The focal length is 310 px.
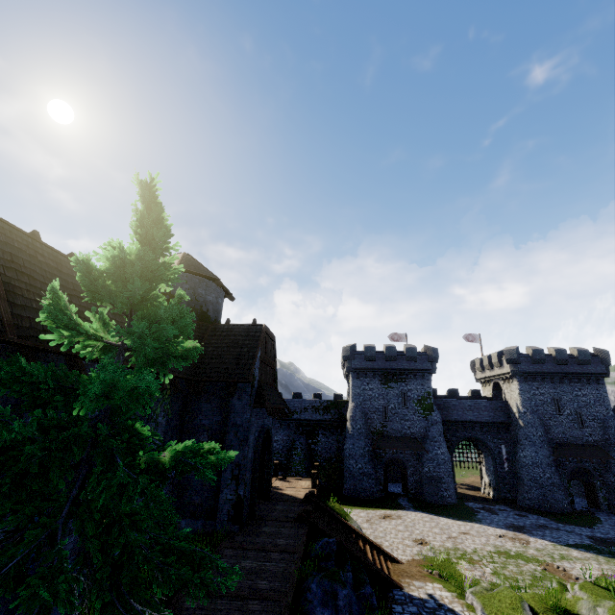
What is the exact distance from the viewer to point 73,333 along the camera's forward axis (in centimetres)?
516

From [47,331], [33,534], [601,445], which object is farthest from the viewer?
[601,445]

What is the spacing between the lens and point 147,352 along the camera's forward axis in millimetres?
5543

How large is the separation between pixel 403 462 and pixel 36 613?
3896cm

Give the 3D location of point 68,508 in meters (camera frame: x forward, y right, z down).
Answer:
(4.57, -3.55, 2.99)

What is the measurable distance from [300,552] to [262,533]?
2203mm

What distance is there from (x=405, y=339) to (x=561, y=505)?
25253 mm

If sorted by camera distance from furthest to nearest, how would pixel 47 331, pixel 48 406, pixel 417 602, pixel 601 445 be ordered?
pixel 601 445, pixel 417 602, pixel 47 331, pixel 48 406

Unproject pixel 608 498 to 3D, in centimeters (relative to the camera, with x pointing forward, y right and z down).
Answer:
(3269, 3202, 2028)

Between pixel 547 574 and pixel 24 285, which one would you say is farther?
pixel 547 574

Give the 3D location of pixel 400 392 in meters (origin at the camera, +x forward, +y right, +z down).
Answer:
(37.78, 11.39, 10.45)

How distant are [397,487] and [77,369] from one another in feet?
138

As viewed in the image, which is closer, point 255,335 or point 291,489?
point 255,335

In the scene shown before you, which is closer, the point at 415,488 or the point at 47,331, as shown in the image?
the point at 47,331

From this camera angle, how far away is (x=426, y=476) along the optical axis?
1348 inches

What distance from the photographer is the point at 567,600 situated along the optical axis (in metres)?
11.5

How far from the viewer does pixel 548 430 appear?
35.1 metres

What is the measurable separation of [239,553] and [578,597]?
1260cm

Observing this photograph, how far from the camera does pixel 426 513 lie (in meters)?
29.1

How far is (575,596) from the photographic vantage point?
1149 centimetres

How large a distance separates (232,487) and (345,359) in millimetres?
27767

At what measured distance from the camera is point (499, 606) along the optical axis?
10977 millimetres

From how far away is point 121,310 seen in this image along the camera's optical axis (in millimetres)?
5711
